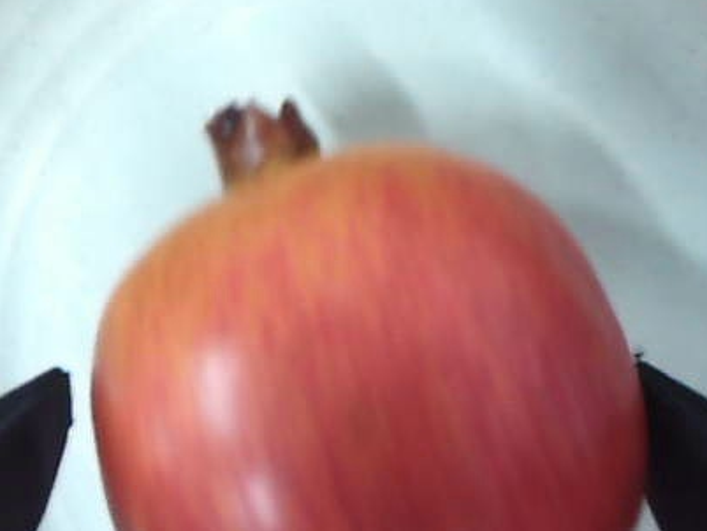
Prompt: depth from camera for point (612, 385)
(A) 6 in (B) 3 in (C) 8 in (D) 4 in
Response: (D)

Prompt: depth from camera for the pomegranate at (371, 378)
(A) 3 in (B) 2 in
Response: (A)

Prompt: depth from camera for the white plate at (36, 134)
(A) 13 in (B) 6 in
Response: (B)

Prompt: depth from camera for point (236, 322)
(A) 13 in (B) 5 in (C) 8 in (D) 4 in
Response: (D)

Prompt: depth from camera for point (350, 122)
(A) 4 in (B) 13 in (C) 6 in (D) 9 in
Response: (C)

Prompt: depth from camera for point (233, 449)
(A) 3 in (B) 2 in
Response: (A)

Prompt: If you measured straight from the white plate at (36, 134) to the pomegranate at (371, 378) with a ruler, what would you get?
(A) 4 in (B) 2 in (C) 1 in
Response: (A)

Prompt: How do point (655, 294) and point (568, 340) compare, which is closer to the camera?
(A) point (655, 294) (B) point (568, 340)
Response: (B)

